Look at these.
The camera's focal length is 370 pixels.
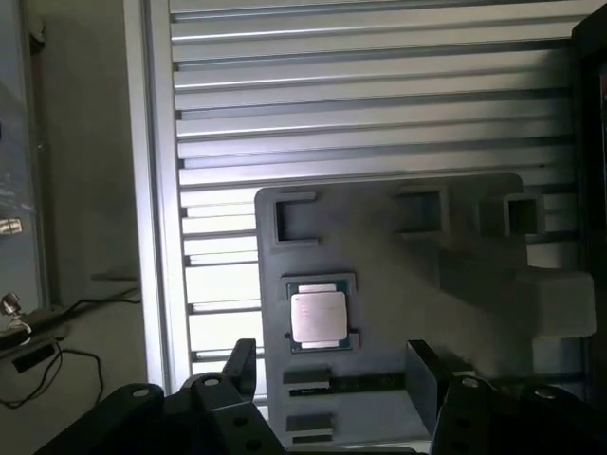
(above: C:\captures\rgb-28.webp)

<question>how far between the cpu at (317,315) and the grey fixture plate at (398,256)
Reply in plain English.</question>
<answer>The cpu at (317,315) and the grey fixture plate at (398,256) are 3.1 inches apart.</answer>
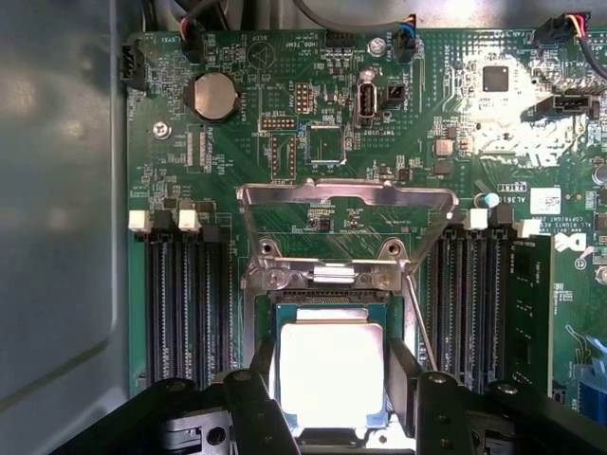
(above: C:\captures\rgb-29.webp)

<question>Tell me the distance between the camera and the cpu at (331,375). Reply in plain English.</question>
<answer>From where the picture was taken, the cpu at (331,375) is about 5.3 inches away.</answer>
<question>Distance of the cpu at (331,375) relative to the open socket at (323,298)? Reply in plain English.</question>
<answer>The open socket at (323,298) and the cpu at (331,375) are 1.3 inches apart.</answer>
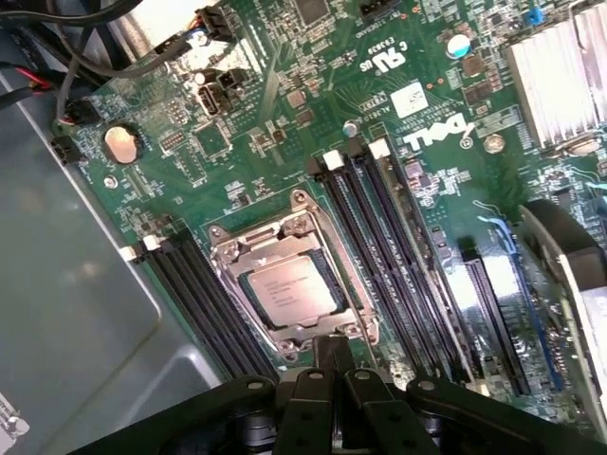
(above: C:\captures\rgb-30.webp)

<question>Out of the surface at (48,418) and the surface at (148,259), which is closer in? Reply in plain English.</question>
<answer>When the surface at (48,418) and the surface at (148,259) are compared by distance to the camera, the closer is the surface at (48,418).</answer>
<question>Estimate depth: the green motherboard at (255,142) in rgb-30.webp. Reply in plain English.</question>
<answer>From where the picture was taken, the green motherboard at (255,142) in rgb-30.webp is about 7.4 inches away.</answer>
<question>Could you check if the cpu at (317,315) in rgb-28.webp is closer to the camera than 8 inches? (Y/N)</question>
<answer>N.</answer>
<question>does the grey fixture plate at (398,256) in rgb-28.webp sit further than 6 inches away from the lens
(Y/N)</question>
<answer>Y.</answer>
